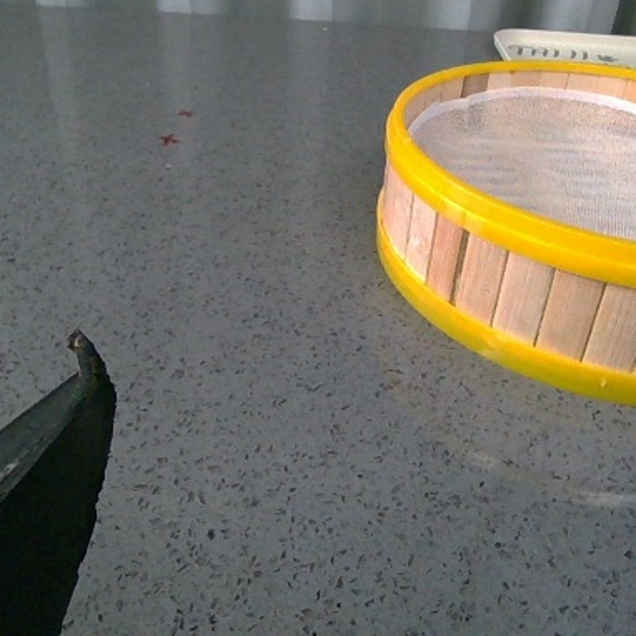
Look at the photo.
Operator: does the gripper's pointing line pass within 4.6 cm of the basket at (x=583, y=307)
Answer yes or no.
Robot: No.
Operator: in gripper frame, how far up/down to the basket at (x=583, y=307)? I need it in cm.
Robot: 6.7 down
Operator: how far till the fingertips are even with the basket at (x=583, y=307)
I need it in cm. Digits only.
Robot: 11.6
